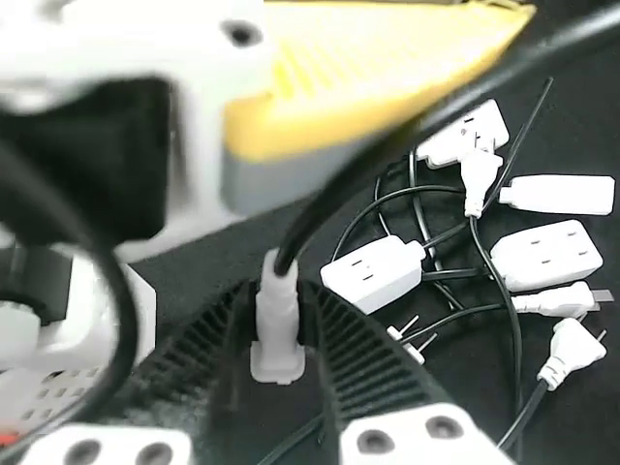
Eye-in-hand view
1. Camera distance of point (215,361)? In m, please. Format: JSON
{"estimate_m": 0.093}
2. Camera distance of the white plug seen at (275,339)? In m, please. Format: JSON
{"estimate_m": 0.122}
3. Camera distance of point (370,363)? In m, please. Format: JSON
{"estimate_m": 0.094}
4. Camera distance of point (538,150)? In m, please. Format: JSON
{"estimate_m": 0.286}
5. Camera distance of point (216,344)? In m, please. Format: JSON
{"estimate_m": 0.099}
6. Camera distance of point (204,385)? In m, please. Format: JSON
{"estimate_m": 0.087}
